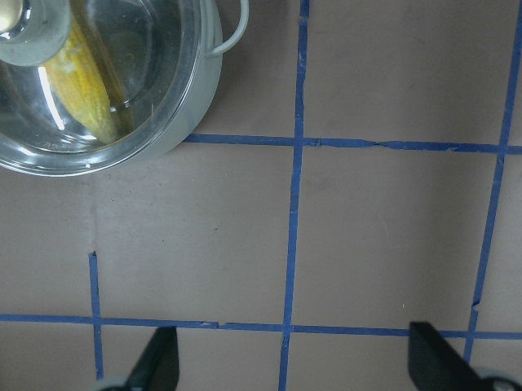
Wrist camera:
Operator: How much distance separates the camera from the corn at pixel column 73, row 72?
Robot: 32.8 centimetres.
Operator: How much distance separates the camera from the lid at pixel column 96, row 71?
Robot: 34.3 centimetres.
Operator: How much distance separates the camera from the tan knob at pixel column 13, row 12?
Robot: 23.1 centimetres.
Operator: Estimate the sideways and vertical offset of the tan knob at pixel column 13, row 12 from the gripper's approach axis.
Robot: Left: 16.5 centimetres / up: 16.1 centimetres.
